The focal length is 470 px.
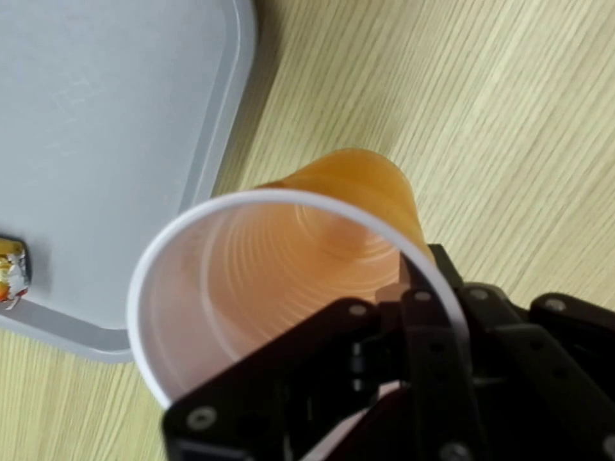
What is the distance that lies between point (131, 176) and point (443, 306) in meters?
0.24

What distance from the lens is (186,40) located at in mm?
260

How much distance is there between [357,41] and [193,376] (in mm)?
186

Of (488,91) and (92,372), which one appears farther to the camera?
(92,372)

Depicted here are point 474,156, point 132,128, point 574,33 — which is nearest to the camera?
point 574,33

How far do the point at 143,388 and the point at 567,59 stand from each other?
0.39 metres

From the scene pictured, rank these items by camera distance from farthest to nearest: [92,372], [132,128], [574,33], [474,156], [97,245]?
[92,372] > [97,245] > [132,128] > [474,156] > [574,33]

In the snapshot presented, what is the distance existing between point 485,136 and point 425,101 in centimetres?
4.1

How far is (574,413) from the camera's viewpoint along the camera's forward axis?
75 mm

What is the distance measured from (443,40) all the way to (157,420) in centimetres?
37.5

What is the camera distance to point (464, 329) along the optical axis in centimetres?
11.5

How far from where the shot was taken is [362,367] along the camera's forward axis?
4.58 inches

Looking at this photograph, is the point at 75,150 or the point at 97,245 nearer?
the point at 75,150

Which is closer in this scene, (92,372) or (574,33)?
(574,33)

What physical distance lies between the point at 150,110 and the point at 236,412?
23.4 centimetres

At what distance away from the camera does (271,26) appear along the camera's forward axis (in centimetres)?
25.2

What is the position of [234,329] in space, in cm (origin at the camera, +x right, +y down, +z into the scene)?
(-2.7, 3.7, 17.8)

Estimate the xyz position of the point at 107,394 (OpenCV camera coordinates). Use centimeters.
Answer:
(-16.7, 13.8, 40.8)

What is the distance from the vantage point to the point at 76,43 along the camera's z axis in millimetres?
271

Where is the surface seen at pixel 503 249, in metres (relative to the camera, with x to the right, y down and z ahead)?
(0.125, 0.012, 0.291)

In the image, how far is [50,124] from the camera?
29.7 centimetres

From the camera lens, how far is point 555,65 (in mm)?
238

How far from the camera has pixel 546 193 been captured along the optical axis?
0.886 ft
